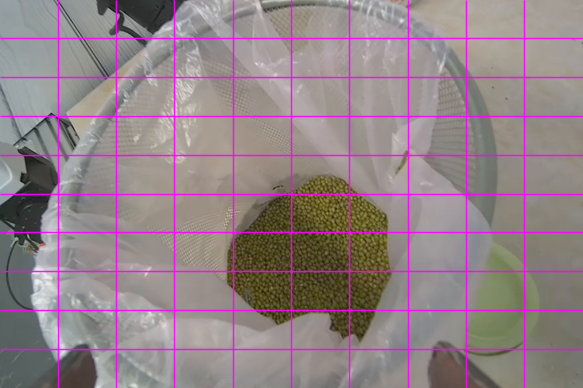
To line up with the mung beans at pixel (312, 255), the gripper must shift right.
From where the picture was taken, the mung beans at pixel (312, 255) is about 36 centimetres away.
